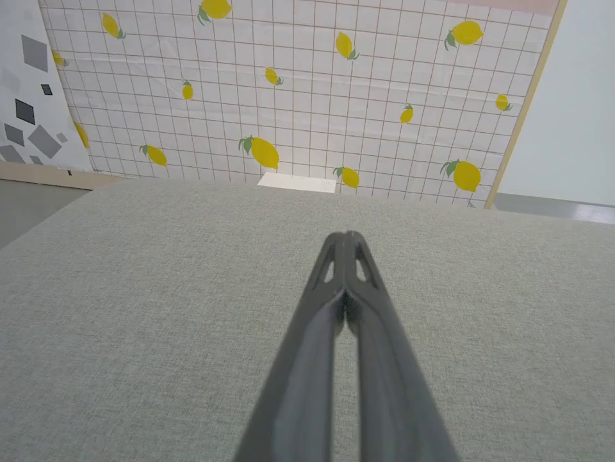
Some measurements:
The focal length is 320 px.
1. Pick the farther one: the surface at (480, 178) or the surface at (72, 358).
the surface at (480, 178)
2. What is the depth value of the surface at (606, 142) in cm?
about 91.7 cm
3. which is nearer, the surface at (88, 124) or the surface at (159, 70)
the surface at (159, 70)
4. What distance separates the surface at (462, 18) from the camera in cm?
about 66.2 cm
